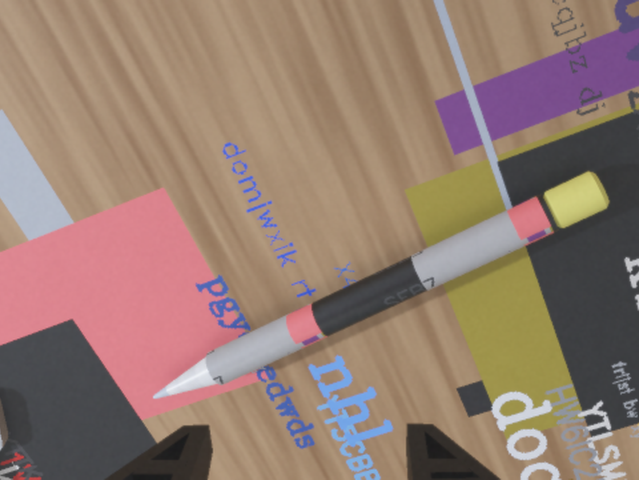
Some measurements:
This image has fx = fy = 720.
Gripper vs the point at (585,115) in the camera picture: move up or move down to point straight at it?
Up
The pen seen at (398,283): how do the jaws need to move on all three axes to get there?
Right 1 inch / up 0 inches / forward 2 inches
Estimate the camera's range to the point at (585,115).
~6 inches
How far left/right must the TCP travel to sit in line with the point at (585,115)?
Right 2 inches
